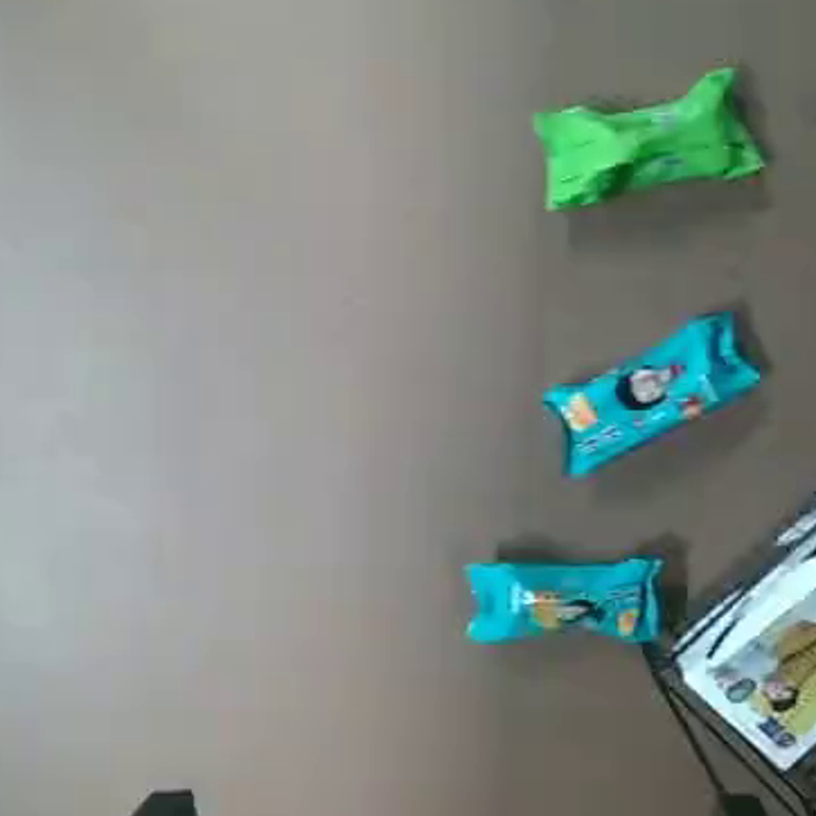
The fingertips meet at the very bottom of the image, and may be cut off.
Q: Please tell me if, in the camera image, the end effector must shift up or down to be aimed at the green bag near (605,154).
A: up
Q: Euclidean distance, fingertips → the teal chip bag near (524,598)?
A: 15.3 in
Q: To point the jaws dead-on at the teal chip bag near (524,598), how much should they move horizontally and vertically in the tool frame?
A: right 0.6 in, then down 2.2 in
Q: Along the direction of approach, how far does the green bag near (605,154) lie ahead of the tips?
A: 14.1 in
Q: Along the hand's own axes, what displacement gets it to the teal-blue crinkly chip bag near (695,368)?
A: right 4.6 in, then up 3.4 in, then forward 14.8 in
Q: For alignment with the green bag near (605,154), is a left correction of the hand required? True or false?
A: false
